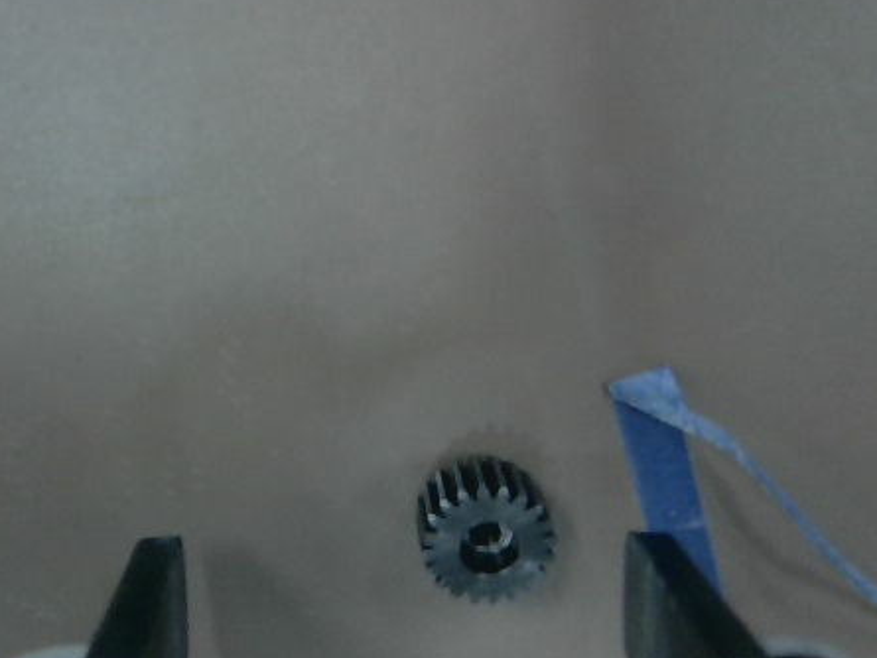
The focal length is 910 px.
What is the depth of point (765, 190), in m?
0.143
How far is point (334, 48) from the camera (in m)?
0.138
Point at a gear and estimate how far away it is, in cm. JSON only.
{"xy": [485, 530], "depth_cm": 15.1}
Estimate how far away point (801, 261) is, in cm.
14.6
